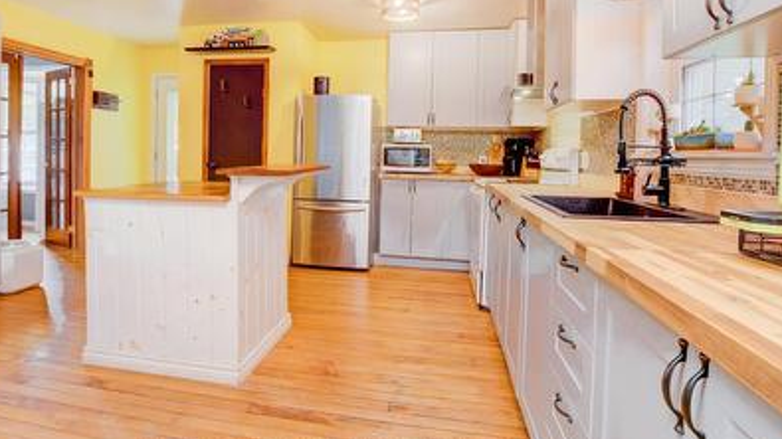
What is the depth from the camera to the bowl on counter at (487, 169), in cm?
429.7
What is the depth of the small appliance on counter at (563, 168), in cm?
316.0
